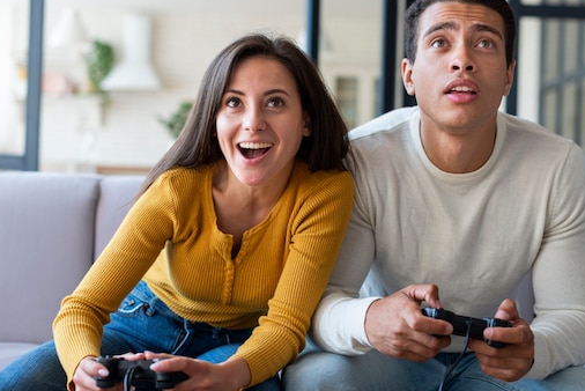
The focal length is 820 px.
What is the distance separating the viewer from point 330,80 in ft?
25.9

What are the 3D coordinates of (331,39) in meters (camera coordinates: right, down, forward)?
(0.33, -1.31, 6.93)

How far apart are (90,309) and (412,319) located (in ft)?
1.96

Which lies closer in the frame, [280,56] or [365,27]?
[280,56]

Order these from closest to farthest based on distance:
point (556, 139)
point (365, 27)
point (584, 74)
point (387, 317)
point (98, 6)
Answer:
1. point (387, 317)
2. point (556, 139)
3. point (365, 27)
4. point (584, 74)
5. point (98, 6)

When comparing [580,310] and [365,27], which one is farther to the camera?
[365,27]

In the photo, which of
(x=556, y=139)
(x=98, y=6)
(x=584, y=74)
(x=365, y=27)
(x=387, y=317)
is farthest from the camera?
(x=98, y=6)

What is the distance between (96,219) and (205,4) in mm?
7632

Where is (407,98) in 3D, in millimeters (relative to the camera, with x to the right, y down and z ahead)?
(603, -506, 4283)

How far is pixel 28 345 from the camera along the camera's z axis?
2.20 metres

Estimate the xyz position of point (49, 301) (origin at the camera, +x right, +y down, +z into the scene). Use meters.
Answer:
(-0.66, 0.29, 2.23)

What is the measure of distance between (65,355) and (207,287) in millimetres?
313

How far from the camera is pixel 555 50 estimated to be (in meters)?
6.52

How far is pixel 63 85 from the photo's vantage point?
984 centimetres

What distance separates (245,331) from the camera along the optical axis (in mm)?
1735

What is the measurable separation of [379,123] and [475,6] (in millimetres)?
349

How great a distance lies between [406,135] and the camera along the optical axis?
1.82 meters

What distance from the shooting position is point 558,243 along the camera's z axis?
1653 millimetres

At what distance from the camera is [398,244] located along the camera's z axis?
1.71 m

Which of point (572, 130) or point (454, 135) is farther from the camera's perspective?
point (572, 130)

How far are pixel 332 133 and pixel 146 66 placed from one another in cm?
842

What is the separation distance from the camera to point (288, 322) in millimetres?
1548

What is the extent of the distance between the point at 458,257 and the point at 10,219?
4.18 ft
